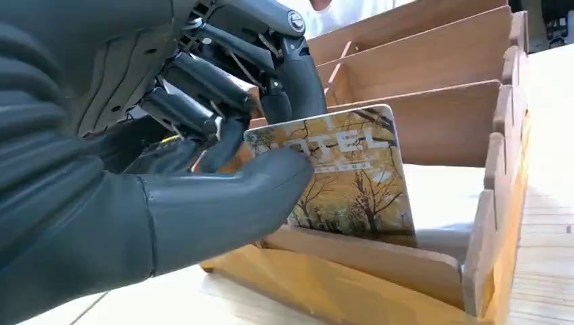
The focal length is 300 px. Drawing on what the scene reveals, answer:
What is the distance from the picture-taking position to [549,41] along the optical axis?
169.1 cm
